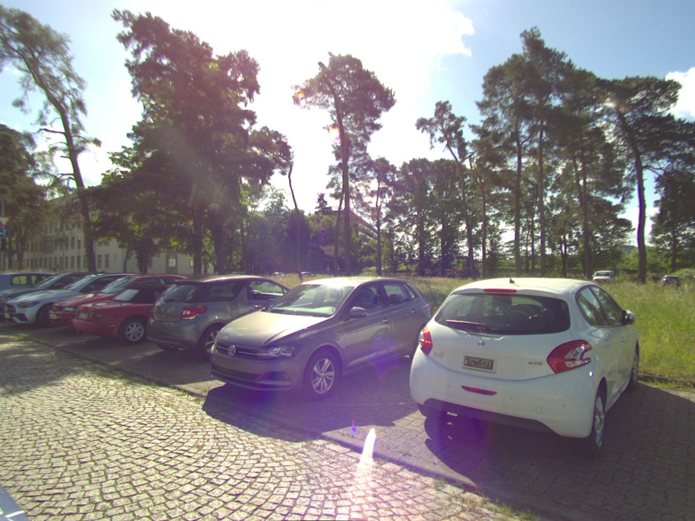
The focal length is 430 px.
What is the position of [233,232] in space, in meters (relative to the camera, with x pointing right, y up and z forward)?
(-5.76, 1.36, 21.43)

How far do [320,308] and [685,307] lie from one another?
23.3ft

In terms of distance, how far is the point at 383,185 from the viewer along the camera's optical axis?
5916cm

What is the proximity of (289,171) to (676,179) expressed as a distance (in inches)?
1477

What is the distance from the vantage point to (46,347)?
8580mm

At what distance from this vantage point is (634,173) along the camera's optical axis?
126ft

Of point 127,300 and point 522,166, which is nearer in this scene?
point 127,300

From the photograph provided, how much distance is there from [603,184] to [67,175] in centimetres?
4924

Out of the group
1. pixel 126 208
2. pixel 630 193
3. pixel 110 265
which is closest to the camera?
pixel 126 208

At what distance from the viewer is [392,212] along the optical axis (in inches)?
2422

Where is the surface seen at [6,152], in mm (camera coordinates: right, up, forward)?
(-39542, 12152, 48063)

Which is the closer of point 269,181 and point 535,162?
point 269,181

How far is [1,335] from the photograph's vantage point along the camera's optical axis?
33.3 feet

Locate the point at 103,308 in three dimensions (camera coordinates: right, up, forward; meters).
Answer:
(-4.98, -0.95, 8.57)

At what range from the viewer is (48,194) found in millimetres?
30347

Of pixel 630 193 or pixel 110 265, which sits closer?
pixel 630 193

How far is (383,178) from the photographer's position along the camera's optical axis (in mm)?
58715

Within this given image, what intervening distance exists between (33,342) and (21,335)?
43.3 inches

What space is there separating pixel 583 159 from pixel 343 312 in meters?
40.8

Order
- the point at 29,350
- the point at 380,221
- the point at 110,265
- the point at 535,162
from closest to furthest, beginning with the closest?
the point at 29,350 → the point at 535,162 → the point at 380,221 → the point at 110,265

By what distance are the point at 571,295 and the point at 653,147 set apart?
41690mm

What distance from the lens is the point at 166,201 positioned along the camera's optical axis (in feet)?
64.3

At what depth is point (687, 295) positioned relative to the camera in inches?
401
